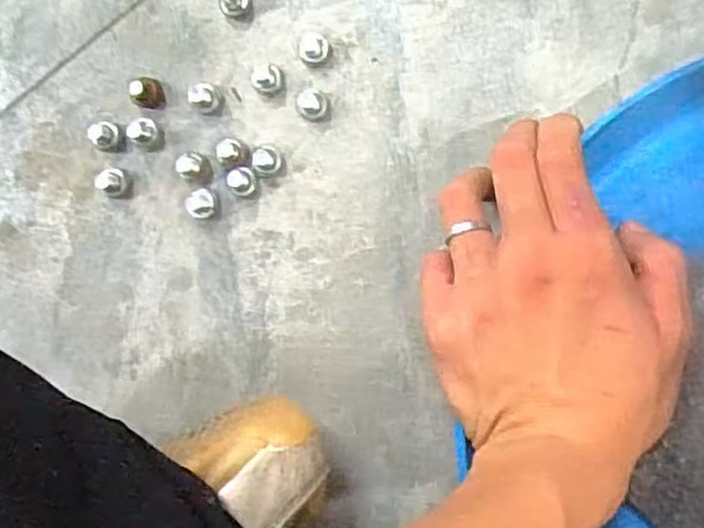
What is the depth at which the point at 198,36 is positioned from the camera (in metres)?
0.347

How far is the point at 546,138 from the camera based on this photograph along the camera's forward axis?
0.941 feet

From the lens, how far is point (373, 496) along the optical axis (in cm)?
34.1

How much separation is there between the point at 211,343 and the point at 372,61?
5.97 inches

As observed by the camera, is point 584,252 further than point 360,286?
No

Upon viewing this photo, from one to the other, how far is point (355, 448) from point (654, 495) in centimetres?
12.9

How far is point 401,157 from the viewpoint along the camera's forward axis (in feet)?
1.099

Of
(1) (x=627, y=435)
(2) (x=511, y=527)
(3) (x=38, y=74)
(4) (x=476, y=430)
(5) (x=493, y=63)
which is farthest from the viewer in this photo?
(3) (x=38, y=74)

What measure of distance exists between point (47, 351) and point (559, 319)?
24.9 centimetres

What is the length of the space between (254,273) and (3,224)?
0.131 m

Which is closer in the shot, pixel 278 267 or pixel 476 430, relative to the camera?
pixel 476 430

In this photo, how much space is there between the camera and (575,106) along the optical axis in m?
0.320

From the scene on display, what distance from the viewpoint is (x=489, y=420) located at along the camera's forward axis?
289 millimetres

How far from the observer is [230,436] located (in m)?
0.267

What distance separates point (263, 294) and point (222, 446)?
9.7cm

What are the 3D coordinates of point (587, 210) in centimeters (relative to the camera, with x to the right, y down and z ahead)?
(8.9, -2.0, 27.7)

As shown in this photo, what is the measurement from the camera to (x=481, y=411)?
0.946 feet

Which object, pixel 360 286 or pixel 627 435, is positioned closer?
pixel 627 435

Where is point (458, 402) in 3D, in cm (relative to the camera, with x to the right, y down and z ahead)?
(4.2, 5.5, 29.3)

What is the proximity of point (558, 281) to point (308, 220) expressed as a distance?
123 mm

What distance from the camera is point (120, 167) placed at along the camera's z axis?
352mm

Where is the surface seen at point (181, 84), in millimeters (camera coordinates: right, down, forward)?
(-81, -85, 349)

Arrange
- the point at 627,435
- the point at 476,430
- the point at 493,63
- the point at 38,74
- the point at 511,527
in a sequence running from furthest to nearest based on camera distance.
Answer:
the point at 38,74 → the point at 493,63 → the point at 476,430 → the point at 627,435 → the point at 511,527
